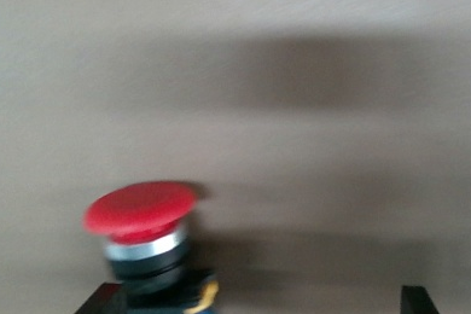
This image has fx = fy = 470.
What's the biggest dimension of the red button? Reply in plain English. It's 0.040 m long.
